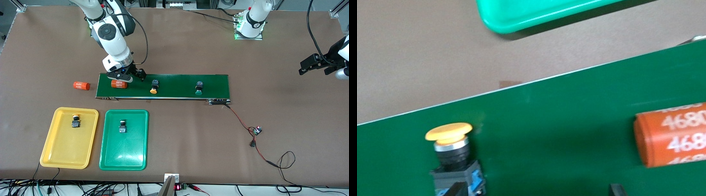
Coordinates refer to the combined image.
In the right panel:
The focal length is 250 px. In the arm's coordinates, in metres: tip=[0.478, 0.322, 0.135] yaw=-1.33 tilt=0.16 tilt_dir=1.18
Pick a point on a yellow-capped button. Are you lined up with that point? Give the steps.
Yellow-capped button: pixel (453, 157)
Where the gripper would land: (554, 161)
Error right in the picture ≈ -0.091 m
Error up in the picture ≈ 0.008 m
Picture right, in the arm's axes = (cos(yaw), sin(yaw)) = (cos(-1.33), sin(-1.33)) = (0.238, -0.971)
Picture up, in the arm's axes = (-sin(yaw), cos(yaw)) = (0.971, 0.238)
Move = error right · picture right + error up · picture up = -0.091 · (0.238, -0.971) + 0.008 · (0.971, 0.238) = (-0.014, 0.090) m
Goal = tip + move = (0.478, 0.322) + (-0.014, 0.090) = (0.464, 0.412) m
Length of the move = √((-0.014)² + 0.090²) = 0.091 m
Lined up (within 0.02 m)? 0.091 ≥ 0.02, so no
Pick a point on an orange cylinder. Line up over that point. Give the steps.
Orange cylinder: pixel (697, 131)
Where the gripper would land: (554, 161)
Error right in the picture ≈ 0.112 m
Error up in the picture ≈ 0.034 m
Picture right, in the arm's axes = (cos(yaw), sin(yaw)) = (cos(-1.33), sin(-1.33)) = (0.238, -0.971)
Picture up, in the arm's axes = (-sin(yaw), cos(yaw)) = (0.971, 0.238)
Move = error right · picture right + error up · picture up = 0.112 · (0.238, -0.971) + 0.034 · (0.971, 0.238) = (0.060, -0.101) m
Goal = tip + move = (0.478, 0.322) + (0.060, -0.101) = (0.538, 0.221) m
Length of the move = √(0.060² + (-0.101)²) = 0.117 m
Lined up before the move (within 0.02 m)? 0.117 ≥ 0.02, so no
